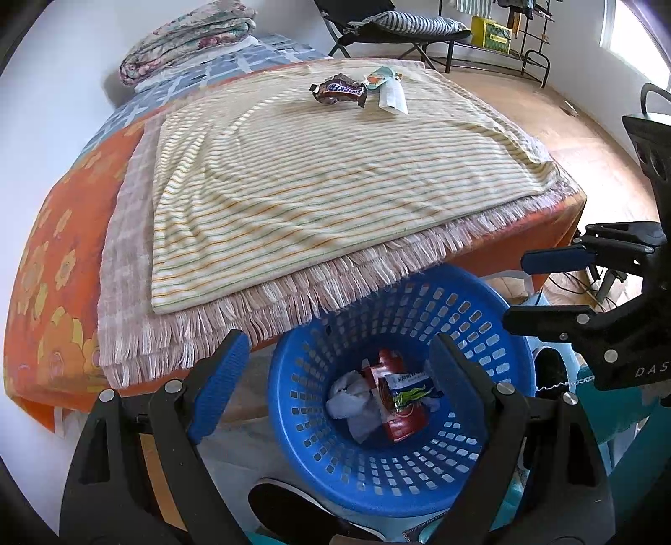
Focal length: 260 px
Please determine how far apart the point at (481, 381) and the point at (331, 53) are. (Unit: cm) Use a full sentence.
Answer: The real-world distance between the point at (481, 381) and the point at (331, 53) is approximately 157.5cm.
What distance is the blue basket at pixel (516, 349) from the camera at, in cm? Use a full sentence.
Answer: In camera coordinates, the blue basket at pixel (516, 349) has a depth of 20.7cm.
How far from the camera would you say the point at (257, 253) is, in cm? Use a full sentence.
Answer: The depth of the point at (257, 253) is 19.8cm.
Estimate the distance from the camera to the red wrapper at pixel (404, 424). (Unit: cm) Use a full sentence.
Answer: The distance from the camera to the red wrapper at pixel (404, 424) comes out to 34.4cm.
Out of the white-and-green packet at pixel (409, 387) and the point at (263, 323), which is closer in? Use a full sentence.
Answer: Out of the white-and-green packet at pixel (409, 387) and the point at (263, 323), closest to the camera is the point at (263, 323).
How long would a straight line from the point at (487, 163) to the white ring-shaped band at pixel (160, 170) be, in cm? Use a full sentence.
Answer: This image doesn't seem to have a white ring-shaped band in it.
